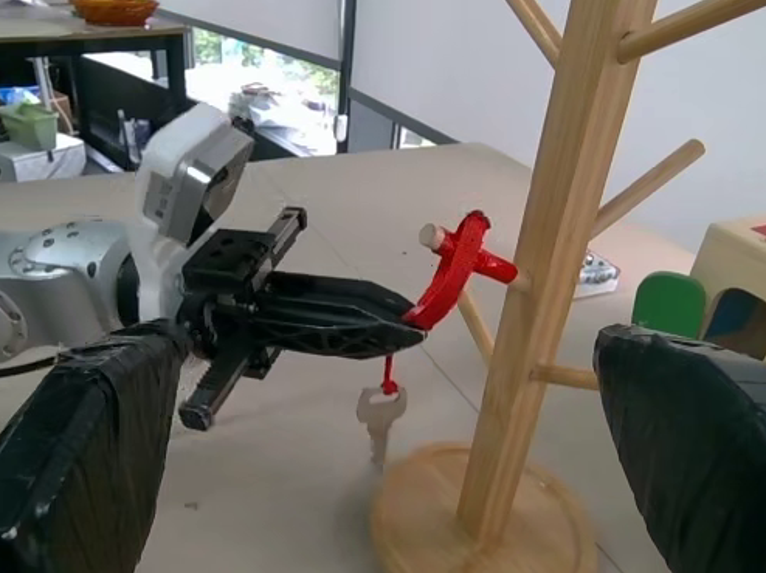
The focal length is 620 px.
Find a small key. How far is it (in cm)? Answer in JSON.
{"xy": [380, 411], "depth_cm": 36.5}
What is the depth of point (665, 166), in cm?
24.8
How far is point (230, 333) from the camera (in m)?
0.260
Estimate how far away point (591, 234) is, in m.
0.238
